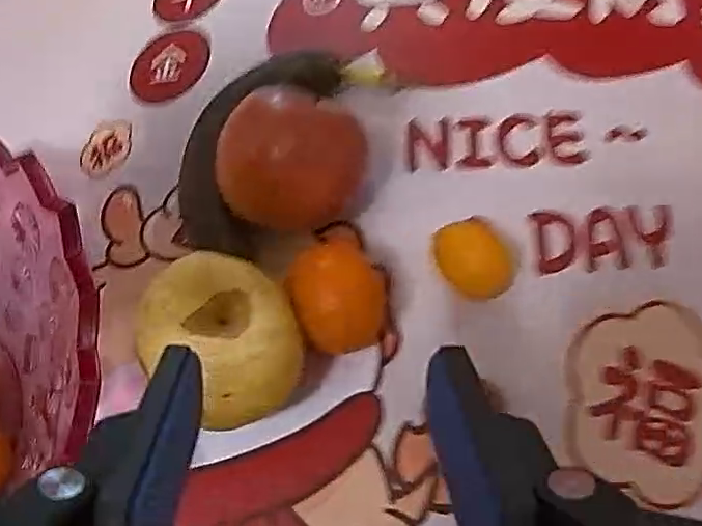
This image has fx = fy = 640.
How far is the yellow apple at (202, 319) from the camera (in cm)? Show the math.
Actual span ≈ 7.2 cm
Edges: (153, 275), (289, 397)
Span in the image = √((289 − 153)² + (397 − 275)²) = 183 px
Depth = focal length × actual span ÷ span in the image = 640 × 7.2 ÷ 183 = 25.2 cm
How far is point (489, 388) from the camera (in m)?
0.252
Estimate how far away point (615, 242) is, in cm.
27.0
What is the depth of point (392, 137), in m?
0.326
